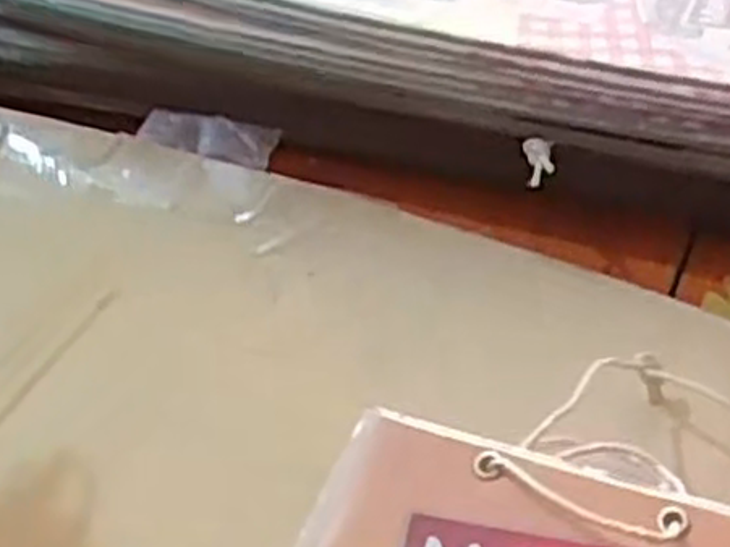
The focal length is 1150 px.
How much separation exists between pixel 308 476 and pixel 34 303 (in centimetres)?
14.3

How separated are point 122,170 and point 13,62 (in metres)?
0.102

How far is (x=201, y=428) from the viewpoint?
42.0cm

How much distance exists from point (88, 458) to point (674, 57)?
0.266m

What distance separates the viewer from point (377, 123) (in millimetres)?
509

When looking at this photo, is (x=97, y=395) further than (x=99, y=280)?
No

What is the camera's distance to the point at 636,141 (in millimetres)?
446

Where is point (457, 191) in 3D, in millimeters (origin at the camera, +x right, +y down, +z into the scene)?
(41, -36, 510)

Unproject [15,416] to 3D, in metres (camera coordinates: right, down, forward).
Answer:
(-0.124, 0.051, 0.425)

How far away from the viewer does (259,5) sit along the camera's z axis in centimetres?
50.4

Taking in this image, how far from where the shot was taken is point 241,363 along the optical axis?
44.8 centimetres

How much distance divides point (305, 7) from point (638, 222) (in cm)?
17.1

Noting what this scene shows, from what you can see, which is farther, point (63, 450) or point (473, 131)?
point (473, 131)

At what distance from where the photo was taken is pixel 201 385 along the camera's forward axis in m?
0.436

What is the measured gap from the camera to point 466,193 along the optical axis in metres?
0.507

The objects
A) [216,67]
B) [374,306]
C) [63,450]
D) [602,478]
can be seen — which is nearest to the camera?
[602,478]

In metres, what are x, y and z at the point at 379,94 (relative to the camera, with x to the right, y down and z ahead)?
(0.006, -0.076, 0.488)

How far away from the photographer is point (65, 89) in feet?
1.840

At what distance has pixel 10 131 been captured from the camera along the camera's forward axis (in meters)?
0.522

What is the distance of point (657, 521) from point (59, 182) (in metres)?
0.313

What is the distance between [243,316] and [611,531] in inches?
8.02

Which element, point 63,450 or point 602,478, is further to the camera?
point 63,450

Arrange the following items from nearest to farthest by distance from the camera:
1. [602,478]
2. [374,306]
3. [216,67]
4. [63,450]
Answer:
1. [602,478]
2. [63,450]
3. [374,306]
4. [216,67]
